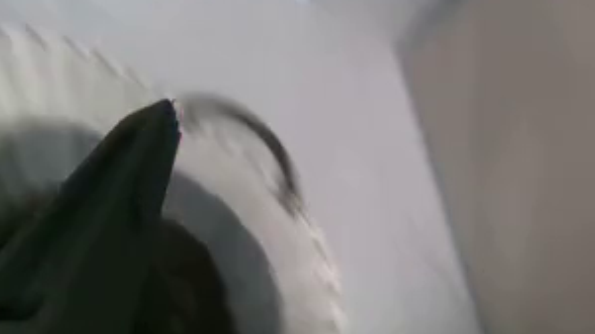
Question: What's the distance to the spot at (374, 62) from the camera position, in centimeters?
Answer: Its depth is about 138.7 cm.

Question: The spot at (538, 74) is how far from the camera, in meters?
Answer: About 1.112 m.

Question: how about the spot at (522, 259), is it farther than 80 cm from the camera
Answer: Yes

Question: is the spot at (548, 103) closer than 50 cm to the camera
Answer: No

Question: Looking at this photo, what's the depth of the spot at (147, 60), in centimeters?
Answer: I'd say 120.5 cm.

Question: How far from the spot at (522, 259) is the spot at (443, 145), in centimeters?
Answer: Straight line: 29.9 cm.

